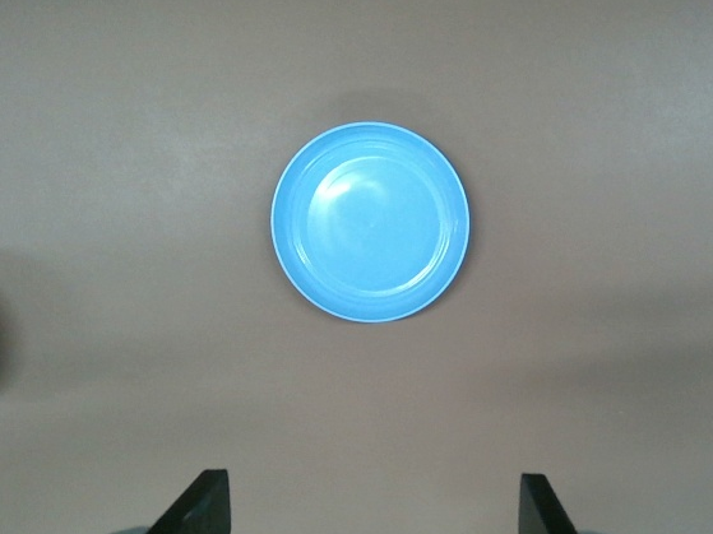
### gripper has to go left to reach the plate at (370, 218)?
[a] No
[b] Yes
[b] Yes

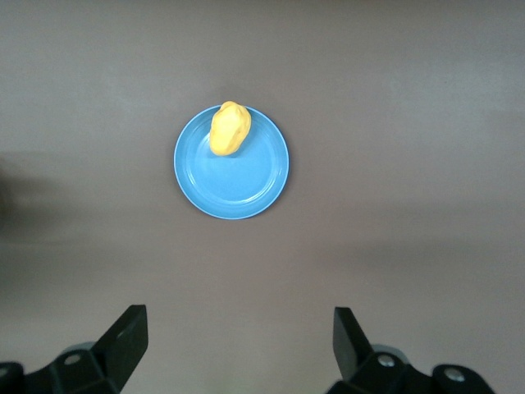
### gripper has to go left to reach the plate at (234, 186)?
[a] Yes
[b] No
[a] Yes

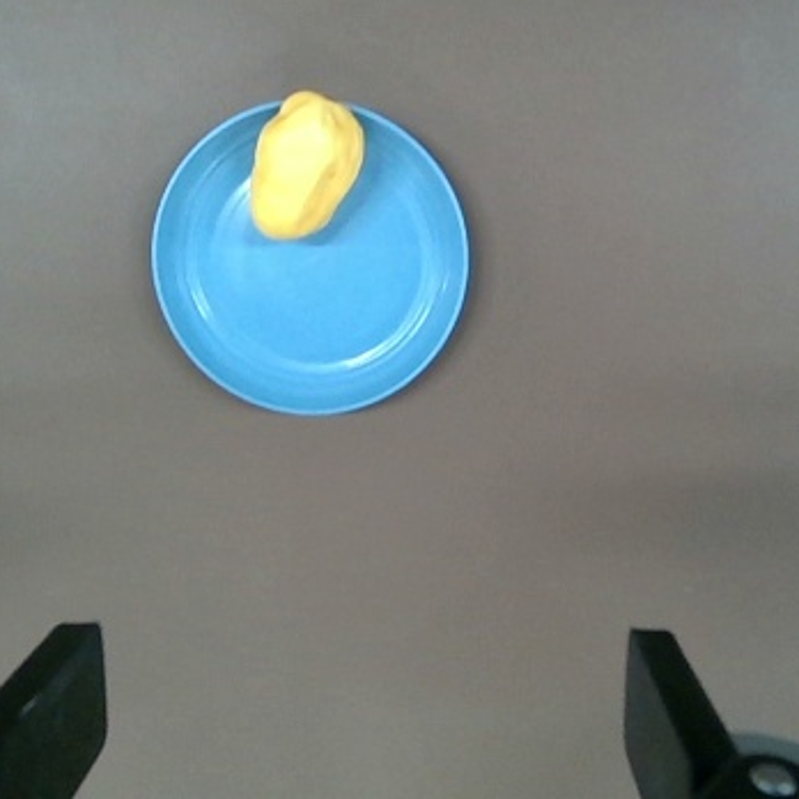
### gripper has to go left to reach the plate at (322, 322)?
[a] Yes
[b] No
[a] Yes

